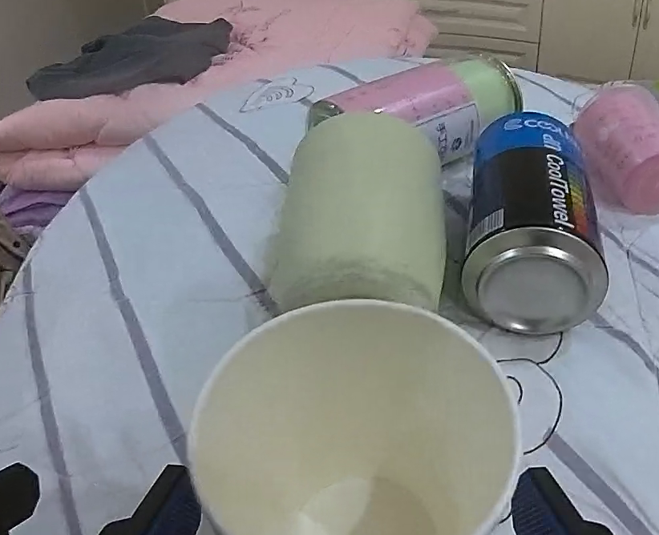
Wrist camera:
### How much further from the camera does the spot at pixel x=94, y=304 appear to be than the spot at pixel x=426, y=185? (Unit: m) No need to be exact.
That's about 0.05 m.

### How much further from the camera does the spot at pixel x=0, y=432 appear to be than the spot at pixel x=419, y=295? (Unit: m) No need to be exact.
That's about 0.03 m.

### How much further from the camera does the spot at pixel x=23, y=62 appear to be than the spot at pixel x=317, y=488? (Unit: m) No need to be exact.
That's about 2.09 m.

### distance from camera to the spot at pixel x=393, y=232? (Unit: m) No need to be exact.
Estimated at 0.19 m.

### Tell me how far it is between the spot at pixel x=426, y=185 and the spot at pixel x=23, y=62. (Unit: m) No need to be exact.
It's about 2.95 m.

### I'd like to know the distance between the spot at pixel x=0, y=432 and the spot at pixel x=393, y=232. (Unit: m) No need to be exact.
Close to 0.22 m.

